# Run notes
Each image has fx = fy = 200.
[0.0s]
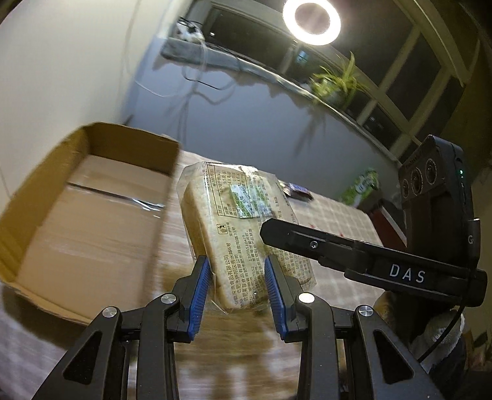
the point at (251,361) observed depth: 0.166m
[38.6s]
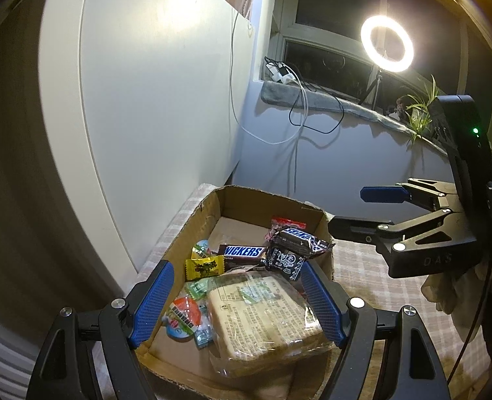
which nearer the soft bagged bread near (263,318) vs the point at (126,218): the soft bagged bread near (263,318)
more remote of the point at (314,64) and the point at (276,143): the point at (314,64)
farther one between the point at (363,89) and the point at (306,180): the point at (363,89)
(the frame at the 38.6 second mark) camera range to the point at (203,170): 0.434m
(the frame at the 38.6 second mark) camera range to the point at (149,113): 0.199m
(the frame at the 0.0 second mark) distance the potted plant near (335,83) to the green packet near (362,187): 0.574m
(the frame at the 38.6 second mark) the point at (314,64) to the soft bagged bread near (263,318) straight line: 1.534m
